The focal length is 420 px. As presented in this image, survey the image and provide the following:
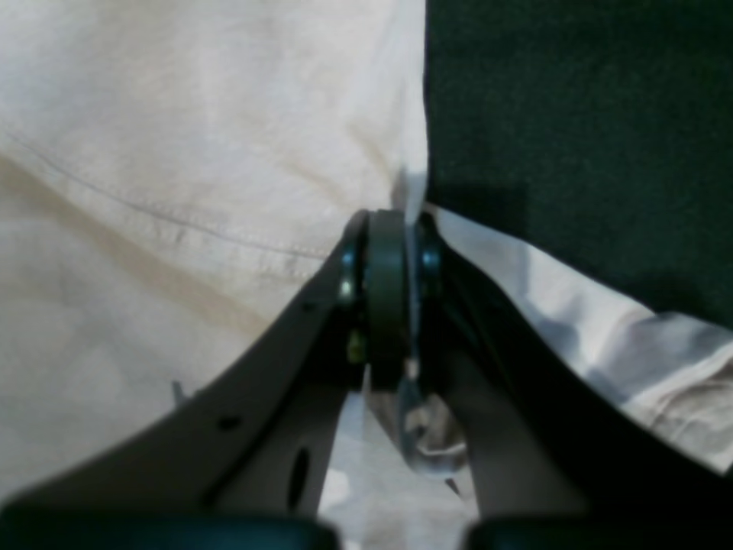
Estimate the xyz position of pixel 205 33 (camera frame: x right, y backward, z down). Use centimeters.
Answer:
(-4.2, -11.3, -6.3)

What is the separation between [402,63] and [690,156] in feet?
0.271

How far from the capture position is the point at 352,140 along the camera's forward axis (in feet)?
0.370

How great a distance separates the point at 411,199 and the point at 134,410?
11.9 centimetres

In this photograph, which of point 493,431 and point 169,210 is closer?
point 493,431

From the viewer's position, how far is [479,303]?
81 mm

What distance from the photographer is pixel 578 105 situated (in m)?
0.109

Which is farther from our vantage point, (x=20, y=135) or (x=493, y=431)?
(x=20, y=135)

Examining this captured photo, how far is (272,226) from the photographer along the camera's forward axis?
0.402 feet

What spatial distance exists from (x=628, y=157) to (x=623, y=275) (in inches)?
1.33

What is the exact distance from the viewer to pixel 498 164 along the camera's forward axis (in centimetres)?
11.6

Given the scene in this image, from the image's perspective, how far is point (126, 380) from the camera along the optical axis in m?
0.147

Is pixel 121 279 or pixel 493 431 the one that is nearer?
pixel 493 431

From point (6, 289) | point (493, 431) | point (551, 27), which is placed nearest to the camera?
point (493, 431)

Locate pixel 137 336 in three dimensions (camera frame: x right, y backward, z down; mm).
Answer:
(-74, -142, 20)

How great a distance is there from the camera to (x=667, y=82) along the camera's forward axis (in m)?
0.104

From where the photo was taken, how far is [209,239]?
0.124m

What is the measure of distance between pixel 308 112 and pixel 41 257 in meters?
0.097

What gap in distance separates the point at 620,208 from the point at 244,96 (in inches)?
4.30

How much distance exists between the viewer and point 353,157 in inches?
4.49

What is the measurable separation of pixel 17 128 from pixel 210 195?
0.189ft

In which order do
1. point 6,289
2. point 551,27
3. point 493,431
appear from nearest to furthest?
point 493,431 < point 551,27 < point 6,289

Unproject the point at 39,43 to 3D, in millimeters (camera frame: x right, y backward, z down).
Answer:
(-88, -118, -62)
